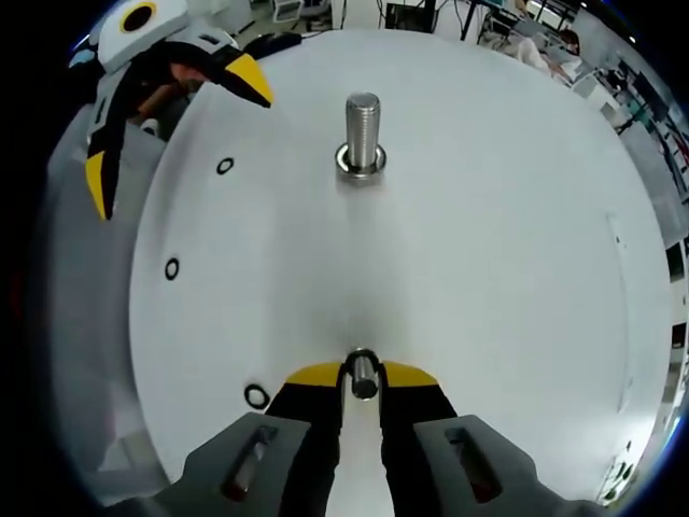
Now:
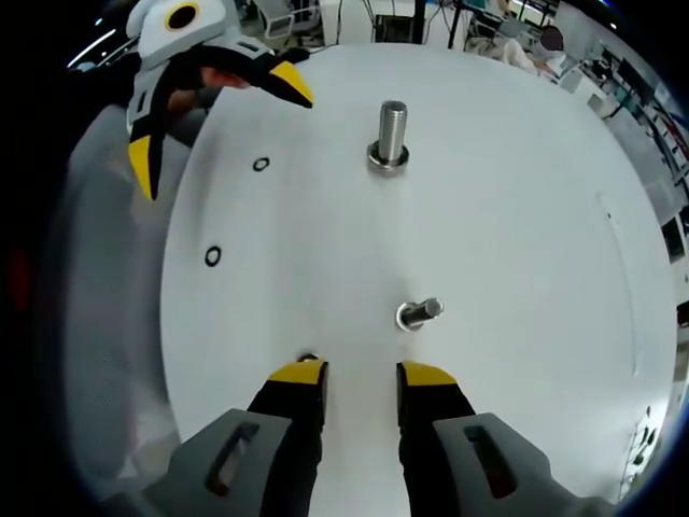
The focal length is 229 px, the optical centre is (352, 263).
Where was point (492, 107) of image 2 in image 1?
[494, 105]
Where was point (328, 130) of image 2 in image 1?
[300, 128]
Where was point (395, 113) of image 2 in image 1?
[364, 111]
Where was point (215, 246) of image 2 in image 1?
[174, 258]
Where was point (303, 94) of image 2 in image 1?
[259, 92]
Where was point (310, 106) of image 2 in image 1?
[268, 105]
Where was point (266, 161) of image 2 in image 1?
[230, 162]
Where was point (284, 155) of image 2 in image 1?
[251, 156]
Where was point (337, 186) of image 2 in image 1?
[300, 196]
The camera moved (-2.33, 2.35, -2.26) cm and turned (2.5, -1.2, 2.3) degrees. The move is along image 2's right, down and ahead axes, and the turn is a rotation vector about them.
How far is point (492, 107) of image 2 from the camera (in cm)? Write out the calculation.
Match in image 1: (494, 105)
Lens distortion: too large to triangulate
Depth by eye ≈ 22.6 cm
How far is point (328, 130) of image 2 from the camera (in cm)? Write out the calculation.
Match in image 1: (300, 128)
Lens distortion: too large to triangulate
Depth by eye ≈ 20.6 cm
